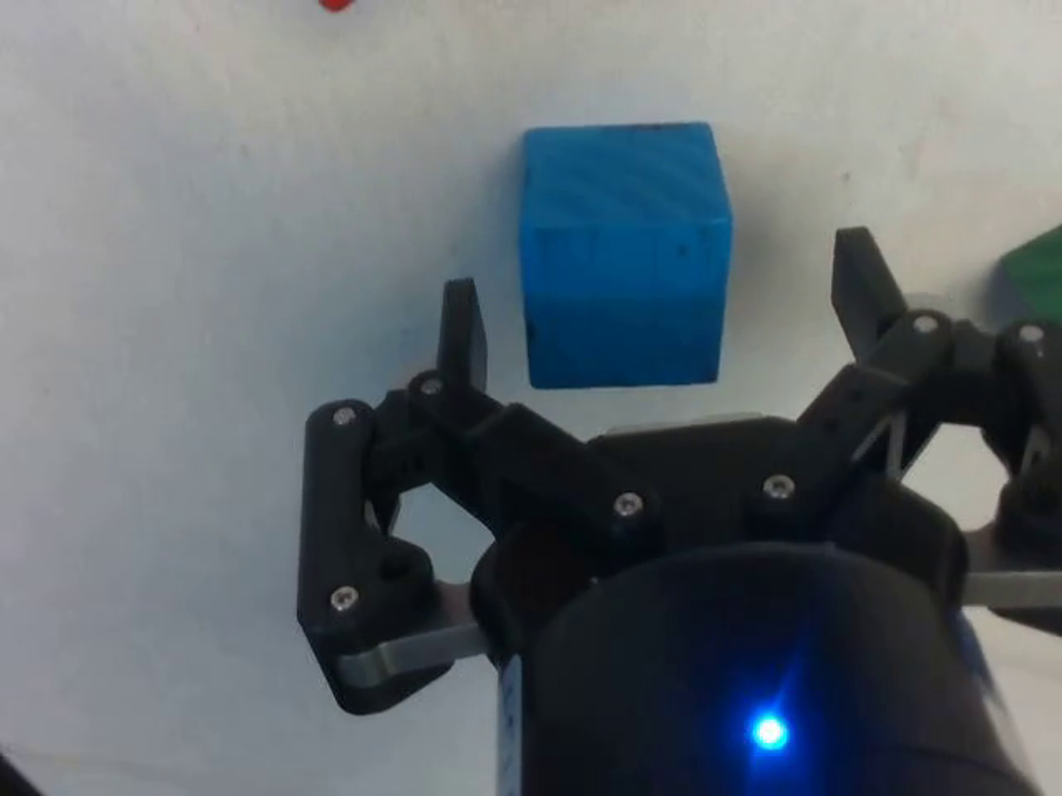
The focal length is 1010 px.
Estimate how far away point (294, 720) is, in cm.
47.1
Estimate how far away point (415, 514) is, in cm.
37.2
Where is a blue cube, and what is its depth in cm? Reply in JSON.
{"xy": [624, 252], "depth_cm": 23.5}
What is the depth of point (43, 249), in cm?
29.9
